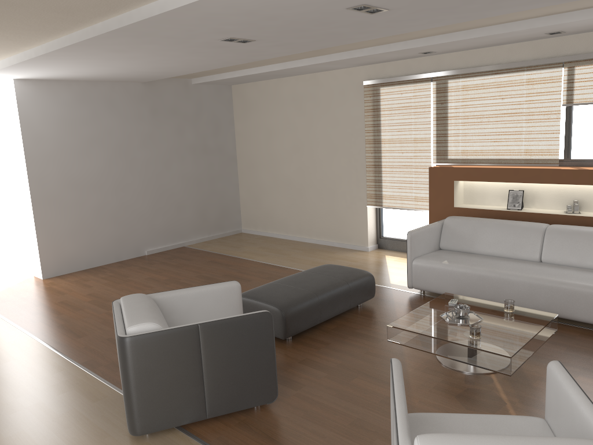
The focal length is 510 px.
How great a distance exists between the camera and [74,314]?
525cm

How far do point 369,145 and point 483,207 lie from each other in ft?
5.66

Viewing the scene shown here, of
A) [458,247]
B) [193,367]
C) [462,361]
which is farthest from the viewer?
[458,247]

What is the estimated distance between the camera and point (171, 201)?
7933 millimetres

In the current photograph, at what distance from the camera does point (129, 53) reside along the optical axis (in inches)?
188

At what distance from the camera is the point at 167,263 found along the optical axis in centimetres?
713

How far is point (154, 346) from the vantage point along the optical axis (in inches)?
115

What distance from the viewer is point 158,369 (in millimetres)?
2940

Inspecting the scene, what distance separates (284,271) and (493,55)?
11.3ft

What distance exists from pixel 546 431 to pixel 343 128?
5.39m

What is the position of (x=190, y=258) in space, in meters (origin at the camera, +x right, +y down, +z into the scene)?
(-1.52, 0.52, 7.33)

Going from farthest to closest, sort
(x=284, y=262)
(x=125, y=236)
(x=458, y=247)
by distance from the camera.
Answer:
1. (x=125, y=236)
2. (x=284, y=262)
3. (x=458, y=247)

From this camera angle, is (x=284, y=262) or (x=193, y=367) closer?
(x=193, y=367)

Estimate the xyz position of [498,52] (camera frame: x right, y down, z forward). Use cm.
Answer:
(219, -184, 555)

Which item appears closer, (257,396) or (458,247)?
(257,396)

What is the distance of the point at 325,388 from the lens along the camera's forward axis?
11.5 feet

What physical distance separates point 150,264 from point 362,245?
2.98 meters

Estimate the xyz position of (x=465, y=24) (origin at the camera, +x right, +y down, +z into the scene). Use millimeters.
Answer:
(1526, -1786, 4626)

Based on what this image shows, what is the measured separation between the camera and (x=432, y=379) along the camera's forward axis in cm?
354

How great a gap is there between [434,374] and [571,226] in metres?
2.29

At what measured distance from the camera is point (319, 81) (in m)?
7.31

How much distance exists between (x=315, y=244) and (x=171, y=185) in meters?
2.40

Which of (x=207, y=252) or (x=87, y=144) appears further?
(x=207, y=252)
